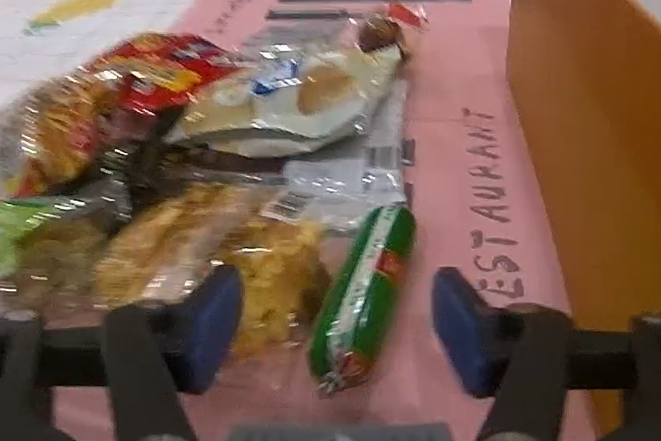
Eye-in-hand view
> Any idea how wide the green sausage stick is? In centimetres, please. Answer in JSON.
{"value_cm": 2.2}
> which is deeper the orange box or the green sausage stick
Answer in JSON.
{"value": "green sausage stick"}
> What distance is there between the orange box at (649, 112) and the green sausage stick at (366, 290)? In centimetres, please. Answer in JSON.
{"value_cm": 10.4}
